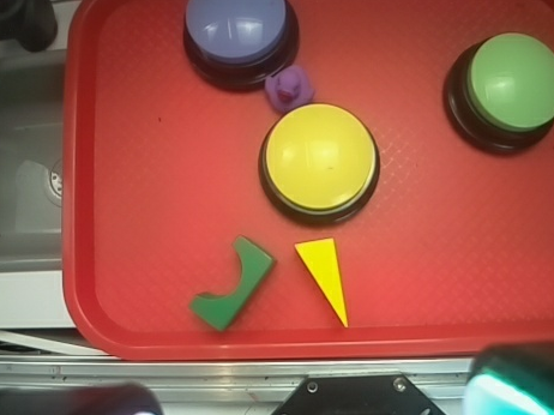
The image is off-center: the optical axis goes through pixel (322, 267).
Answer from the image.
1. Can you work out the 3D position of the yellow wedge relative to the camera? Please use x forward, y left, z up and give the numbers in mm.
[262, 0, -6]
